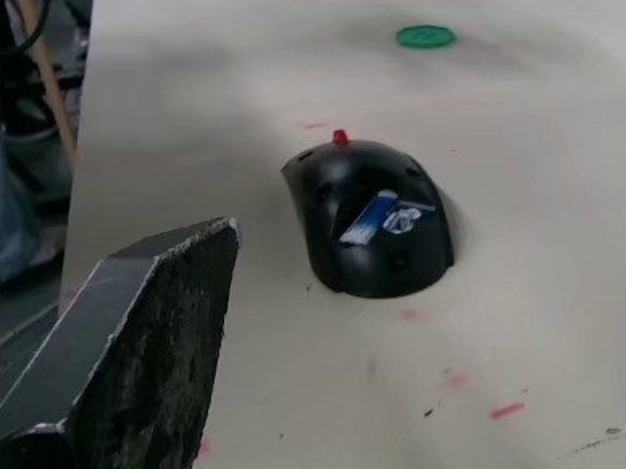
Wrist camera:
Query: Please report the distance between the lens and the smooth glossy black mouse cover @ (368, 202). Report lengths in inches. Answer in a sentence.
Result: From the viewpoint of this photo, the smooth glossy black mouse cover @ (368, 202) is 10.2 inches away.
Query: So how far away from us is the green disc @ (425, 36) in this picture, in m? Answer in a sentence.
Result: Relative to the camera, the green disc @ (425, 36) sits at a depth of 0.525 meters.
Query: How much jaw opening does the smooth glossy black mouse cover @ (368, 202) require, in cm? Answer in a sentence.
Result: The physical width of the smooth glossy black mouse cover @ (368, 202) comes out to 5.7 centimeters.
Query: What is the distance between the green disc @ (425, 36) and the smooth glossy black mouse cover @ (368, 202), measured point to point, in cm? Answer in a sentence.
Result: A string stretched from the green disc @ (425, 36) to the smooth glossy black mouse cover @ (368, 202) would measure 29.9 centimeters.
